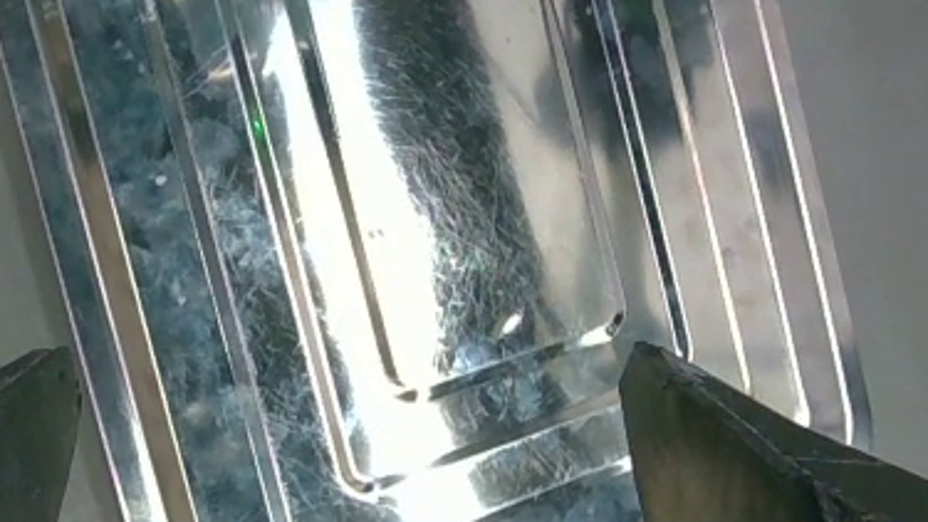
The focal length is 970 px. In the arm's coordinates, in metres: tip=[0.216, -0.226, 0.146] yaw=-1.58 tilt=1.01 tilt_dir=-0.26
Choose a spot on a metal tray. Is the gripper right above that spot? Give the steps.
Metal tray: at (105, 374)
Spot straight below the gripper: (182, 358)
Gap right in the picture ≈ -0.022 m
Gap up in the picture ≈ -0.004 m
Picture right, in the arm's axes = (cos(yaw), sin(yaw)) = (cos(-1.58), sin(-1.58)) = (-0.009, -1.000)
Picture up, in the arm's axes = (-sin(yaw), cos(yaw)) = (1.000, -0.009)
Move = gap right × picture right + gap up × picture up = -0.022 × (-0.009, -1.000) + (-0.004) × (1.000, -0.009) = (-0.004, 0.022) m
Target = tip + move = (0.216, -0.226) + (-0.004, 0.022) = (0.212, -0.204) m
Distance to move = √((-0.004)² + 0.022²) = 0.022 m
Lined up (within 0.02 m)? 0.022 ≥ 0.02, so no
